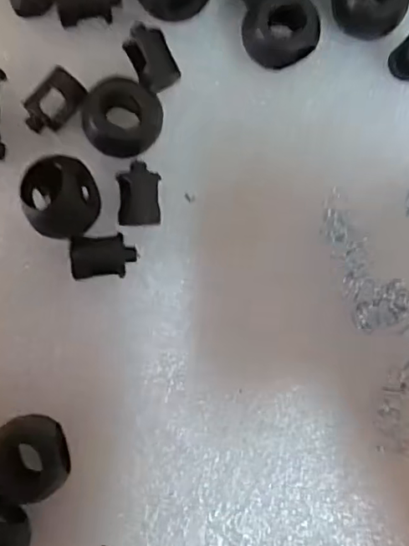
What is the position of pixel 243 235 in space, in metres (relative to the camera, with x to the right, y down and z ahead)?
(0.010, -0.009, 0.137)

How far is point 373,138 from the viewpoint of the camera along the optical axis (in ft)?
0.448

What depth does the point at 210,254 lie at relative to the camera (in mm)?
137

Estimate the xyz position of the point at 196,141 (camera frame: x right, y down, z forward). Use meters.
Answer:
(-0.002, -0.032, 0.135)

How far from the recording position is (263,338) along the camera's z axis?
138mm

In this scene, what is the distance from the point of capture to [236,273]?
13.8 centimetres

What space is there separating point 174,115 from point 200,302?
45mm

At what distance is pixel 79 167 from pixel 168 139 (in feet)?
0.074

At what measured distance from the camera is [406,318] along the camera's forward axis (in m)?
0.135

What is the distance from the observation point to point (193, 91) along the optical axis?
0.134m

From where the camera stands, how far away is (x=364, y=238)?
0.135 meters

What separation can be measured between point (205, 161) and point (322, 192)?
2.9cm

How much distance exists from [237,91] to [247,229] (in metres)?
0.034

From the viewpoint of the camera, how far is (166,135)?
0.134 metres

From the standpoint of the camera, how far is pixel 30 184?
12.2 centimetres

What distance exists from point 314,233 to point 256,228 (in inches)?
0.56

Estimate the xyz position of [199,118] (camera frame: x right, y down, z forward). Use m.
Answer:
(-0.001, -0.037, 0.135)
